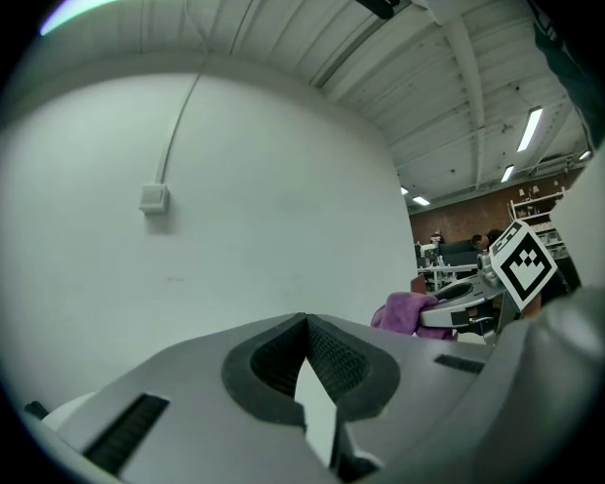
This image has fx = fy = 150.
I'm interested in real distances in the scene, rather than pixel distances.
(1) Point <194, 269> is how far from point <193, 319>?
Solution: 0.169m
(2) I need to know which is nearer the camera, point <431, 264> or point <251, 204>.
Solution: Point <251, 204>
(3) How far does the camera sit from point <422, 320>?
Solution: 0.159m
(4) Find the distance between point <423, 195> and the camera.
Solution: 3.553m
